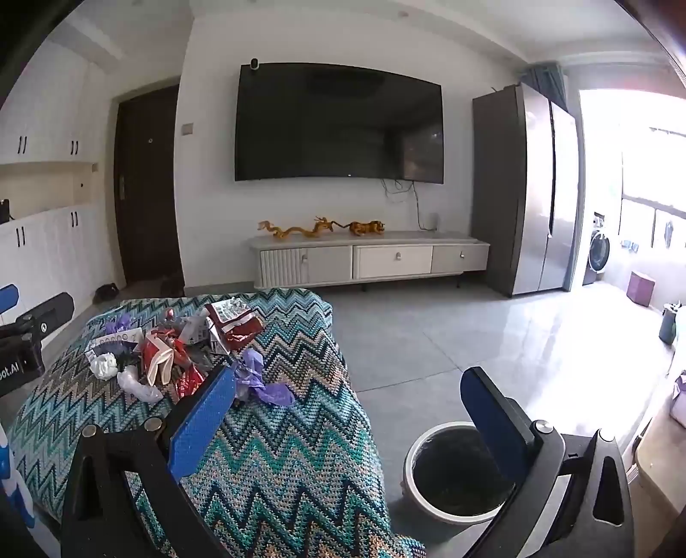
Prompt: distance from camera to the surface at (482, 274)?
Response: The surface at (482, 274) sits about 2072 millimetres away.

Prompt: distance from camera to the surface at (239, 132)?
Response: The surface at (239, 132) sits about 1387 millimetres away.

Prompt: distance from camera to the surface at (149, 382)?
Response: The surface at (149, 382) sits about 275 millimetres away.

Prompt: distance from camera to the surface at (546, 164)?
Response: The surface at (546, 164) sits about 1438 millimetres away.

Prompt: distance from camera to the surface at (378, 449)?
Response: The surface at (378, 449) sits about 702 millimetres away.

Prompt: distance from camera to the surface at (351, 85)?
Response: The surface at (351, 85) sits about 1444 millimetres away.

